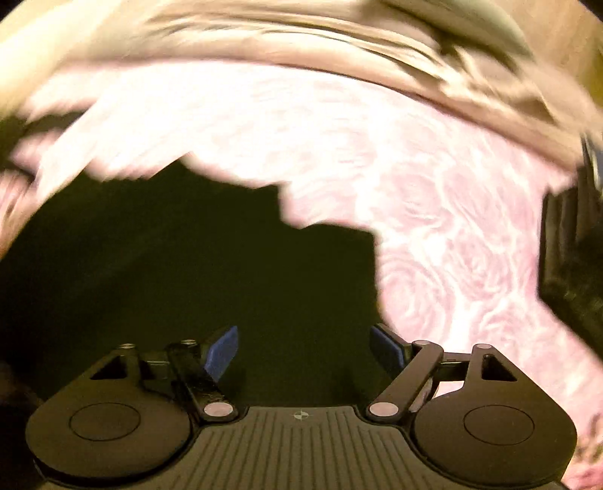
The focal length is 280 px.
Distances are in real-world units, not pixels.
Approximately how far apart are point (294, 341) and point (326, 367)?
36mm

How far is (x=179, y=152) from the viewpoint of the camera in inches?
13.36

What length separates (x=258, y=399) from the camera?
0.217m

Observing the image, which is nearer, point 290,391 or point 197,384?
point 197,384

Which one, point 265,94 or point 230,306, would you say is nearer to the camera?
point 230,306

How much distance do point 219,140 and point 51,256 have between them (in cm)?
27.1

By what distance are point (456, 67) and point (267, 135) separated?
399 millimetres

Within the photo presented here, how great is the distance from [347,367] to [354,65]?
529 mm

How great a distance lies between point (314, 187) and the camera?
331mm

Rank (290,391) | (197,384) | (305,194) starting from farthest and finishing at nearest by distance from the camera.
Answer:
(305,194), (290,391), (197,384)

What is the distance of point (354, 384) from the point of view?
0.228 m

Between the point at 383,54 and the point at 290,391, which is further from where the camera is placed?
the point at 383,54

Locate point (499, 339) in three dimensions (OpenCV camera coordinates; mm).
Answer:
(235, 81, 253)

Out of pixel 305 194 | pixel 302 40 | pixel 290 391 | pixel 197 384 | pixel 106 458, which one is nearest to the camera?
pixel 106 458

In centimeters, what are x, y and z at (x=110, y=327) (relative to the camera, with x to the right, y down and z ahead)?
(-17.5, 5.7, 22.7)

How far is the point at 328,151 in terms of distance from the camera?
365 millimetres

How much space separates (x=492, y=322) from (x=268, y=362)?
0.251 m

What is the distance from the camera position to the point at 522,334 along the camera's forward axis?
257 mm

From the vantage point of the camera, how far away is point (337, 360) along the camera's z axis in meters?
0.237

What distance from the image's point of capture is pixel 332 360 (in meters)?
0.236

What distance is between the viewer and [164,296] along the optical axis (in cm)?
24.6

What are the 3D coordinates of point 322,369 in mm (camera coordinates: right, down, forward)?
(25, 87, 232)

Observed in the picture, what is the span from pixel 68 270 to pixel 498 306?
499 millimetres
